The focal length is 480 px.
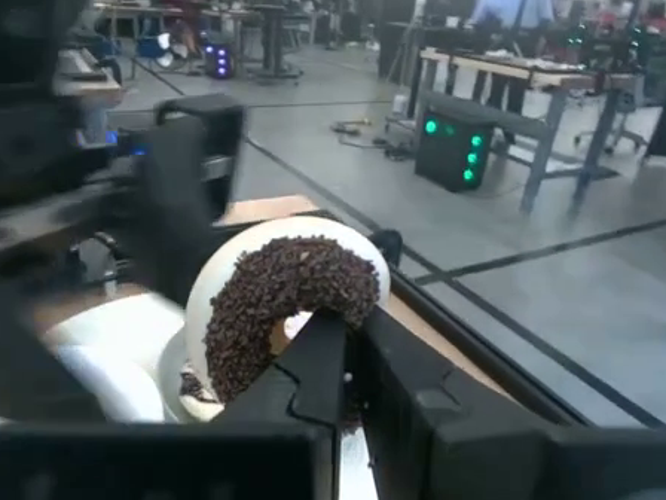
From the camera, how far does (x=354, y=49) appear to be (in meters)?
5.17

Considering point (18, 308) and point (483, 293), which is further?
point (483, 293)

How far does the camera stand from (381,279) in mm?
112

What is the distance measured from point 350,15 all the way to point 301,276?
5.56 meters

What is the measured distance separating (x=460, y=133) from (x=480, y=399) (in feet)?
11.70

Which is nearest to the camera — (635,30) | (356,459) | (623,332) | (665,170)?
(356,459)

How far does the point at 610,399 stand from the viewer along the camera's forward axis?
1.76 m

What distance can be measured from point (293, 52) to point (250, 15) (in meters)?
0.59

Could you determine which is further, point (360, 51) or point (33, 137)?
point (360, 51)

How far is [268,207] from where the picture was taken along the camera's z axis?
771mm

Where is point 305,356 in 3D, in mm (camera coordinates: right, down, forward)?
(-5, 17, 79)

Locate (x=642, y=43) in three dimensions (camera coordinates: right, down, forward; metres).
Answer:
(2.047, -1.365, 3.366)

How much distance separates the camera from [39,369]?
4.16 inches

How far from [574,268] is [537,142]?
1.01m

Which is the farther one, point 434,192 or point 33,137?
point 434,192

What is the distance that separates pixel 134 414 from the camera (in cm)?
36.4

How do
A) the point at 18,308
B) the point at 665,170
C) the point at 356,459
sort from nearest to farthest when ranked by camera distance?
the point at 18,308 → the point at 356,459 → the point at 665,170

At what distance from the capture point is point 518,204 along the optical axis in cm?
336.4

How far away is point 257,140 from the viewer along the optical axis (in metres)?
4.10

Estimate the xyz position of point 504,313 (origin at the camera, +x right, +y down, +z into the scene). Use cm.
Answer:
(74.6, 27.7, 217.8)

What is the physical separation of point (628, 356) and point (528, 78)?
1.89 metres

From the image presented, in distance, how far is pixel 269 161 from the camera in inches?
145.52

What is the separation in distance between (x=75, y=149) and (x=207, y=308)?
0.09m
